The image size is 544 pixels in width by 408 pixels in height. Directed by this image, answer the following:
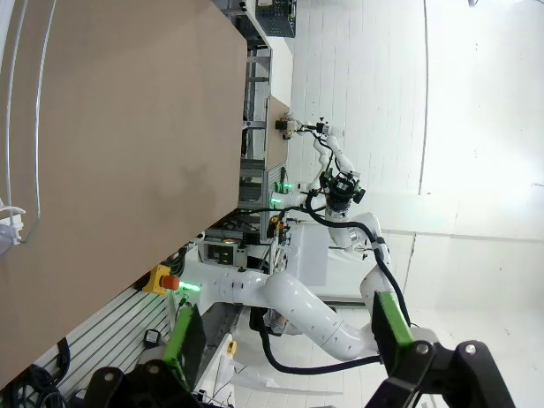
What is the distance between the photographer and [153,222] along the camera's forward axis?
22.46 inches

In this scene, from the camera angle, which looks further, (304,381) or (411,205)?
(411,205)

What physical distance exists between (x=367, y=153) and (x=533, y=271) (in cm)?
341.0

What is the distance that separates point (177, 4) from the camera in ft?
1.730

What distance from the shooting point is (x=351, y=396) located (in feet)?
8.288

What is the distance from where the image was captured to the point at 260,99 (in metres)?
3.807

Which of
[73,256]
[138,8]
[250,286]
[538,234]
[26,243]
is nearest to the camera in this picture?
[26,243]

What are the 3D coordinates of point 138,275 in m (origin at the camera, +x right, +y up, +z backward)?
(-0.239, -0.126, -0.524)

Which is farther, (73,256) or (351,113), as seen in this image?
(351,113)

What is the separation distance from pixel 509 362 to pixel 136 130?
4417 millimetres

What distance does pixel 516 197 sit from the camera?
3832 millimetres

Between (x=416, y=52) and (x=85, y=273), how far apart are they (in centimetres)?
485.1

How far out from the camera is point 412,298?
4.421 meters

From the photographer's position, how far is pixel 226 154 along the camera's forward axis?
97.3cm

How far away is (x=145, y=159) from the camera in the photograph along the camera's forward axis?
0.519m

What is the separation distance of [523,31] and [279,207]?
4922 mm

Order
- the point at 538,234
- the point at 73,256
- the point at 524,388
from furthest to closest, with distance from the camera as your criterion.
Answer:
the point at 538,234 > the point at 524,388 > the point at 73,256

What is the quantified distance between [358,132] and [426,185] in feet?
4.001

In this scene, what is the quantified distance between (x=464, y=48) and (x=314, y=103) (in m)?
2.513

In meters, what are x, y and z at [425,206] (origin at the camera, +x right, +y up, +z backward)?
(2.187, -0.016, -4.206)

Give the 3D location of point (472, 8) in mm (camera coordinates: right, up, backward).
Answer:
(3085, 3115, -3625)

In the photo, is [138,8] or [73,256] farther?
[138,8]

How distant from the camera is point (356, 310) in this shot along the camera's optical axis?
4685mm
